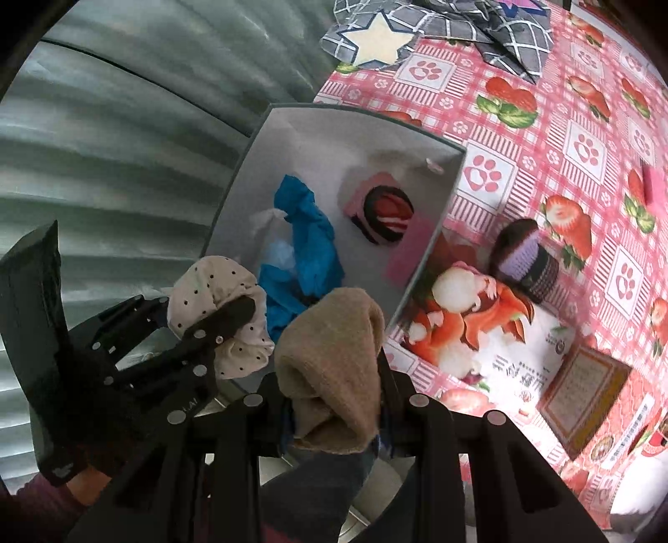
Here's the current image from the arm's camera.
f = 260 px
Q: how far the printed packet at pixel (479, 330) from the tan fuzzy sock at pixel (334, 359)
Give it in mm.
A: ~219 millimetres
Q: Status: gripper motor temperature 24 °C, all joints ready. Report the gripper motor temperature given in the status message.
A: 24 °C
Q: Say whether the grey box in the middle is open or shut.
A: The grey box is open.
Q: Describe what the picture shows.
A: Black grippers hold a dotted cloth item and a tan fuzzy one near a grey box with colourful fabric items inside, beside a patterned red-and-white tablecloth.
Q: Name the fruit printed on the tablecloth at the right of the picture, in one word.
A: Strawberry
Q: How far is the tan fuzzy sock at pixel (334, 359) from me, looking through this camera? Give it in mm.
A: ~78 millimetres
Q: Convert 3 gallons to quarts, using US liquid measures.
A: Three US gallons equal 12 quarts.
